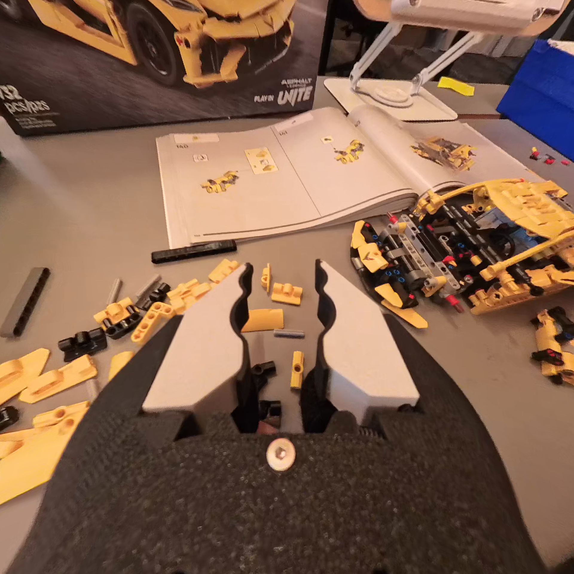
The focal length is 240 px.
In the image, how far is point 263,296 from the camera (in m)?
0.200

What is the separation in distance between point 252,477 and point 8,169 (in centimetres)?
37.1

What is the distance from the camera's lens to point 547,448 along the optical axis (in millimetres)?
163

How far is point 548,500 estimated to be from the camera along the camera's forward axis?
14.7cm

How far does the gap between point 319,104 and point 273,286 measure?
38.8cm

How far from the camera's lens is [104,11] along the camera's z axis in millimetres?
230

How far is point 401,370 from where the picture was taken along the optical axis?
7.2cm

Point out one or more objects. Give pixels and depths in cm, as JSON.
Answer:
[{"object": "blue bin", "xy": [540, 93], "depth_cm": 42.4}, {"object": "open instruction booklet", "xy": [279, 186], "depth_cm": 27.5}, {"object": "small yellow subassembly", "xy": [552, 348], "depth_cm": 19.0}, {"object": "part-built yellow lego car", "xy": [465, 248], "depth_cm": 21.1}, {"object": "grey pin", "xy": [288, 333], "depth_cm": 18.2}, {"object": "yellow connector", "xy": [297, 369], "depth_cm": 17.1}]

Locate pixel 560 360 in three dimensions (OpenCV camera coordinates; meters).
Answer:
(0.208, 0.056, 0.183)

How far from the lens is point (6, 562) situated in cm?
10.9

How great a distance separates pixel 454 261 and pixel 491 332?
68mm

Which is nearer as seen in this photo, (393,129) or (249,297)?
(249,297)

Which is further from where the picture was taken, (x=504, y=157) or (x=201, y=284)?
(x=504, y=157)

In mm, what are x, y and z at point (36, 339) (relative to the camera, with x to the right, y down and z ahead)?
(-168, 35, 162)

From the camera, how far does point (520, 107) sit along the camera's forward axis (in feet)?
1.500

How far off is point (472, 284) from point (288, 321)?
170 millimetres

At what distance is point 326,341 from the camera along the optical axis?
0.267 feet

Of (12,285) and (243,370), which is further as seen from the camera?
(12,285)
